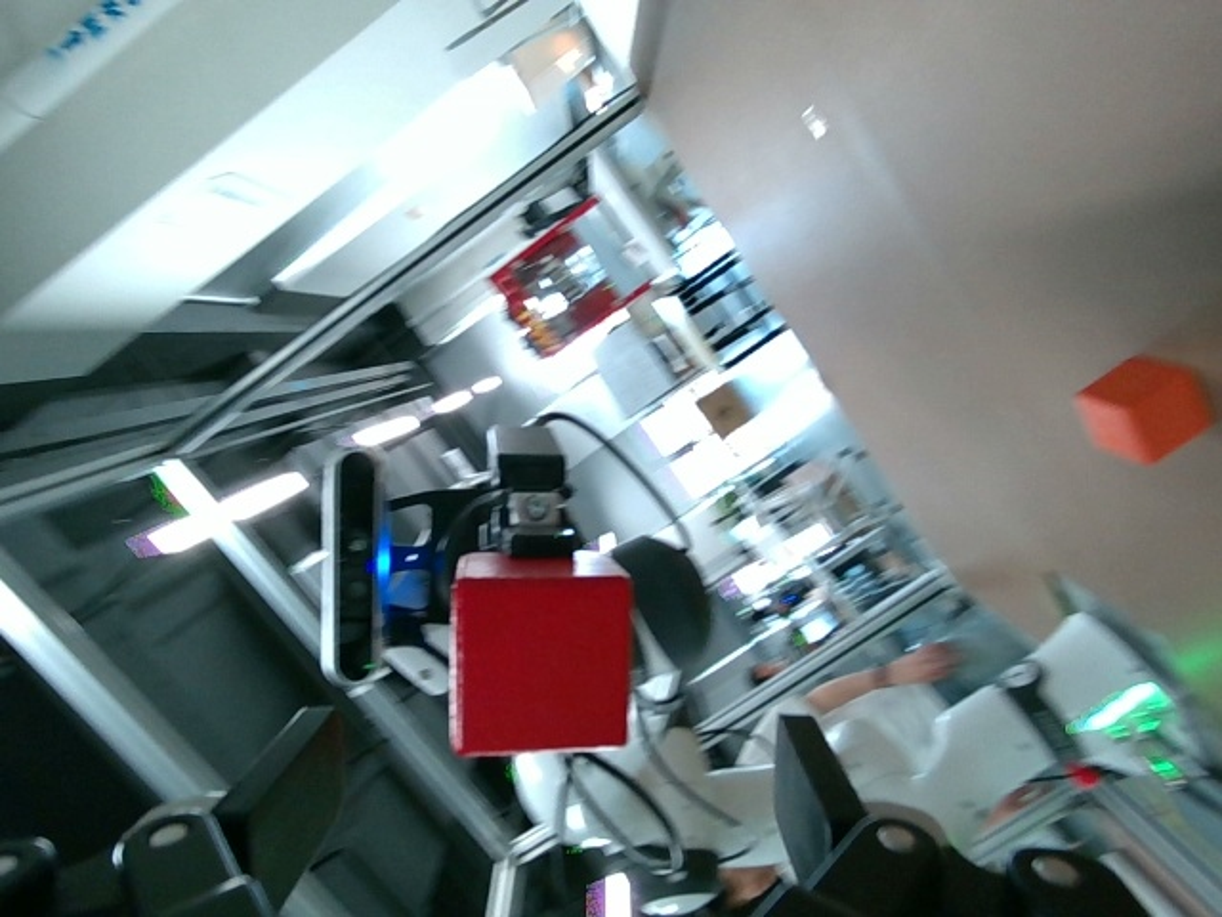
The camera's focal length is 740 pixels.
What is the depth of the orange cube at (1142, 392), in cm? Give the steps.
Actual size ≈ 6.9 cm
Edges: (1123, 361), (1178, 448)
Size in pixels = sqrt((1178 - 1123)^2 + (448 - 361)^2) = 103 px
Depth = focal length * actual size / size in pixels = 740 * 6.9 / 103 = 49.6 cm
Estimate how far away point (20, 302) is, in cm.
264.8
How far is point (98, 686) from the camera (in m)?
0.99
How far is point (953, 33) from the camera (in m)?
0.49
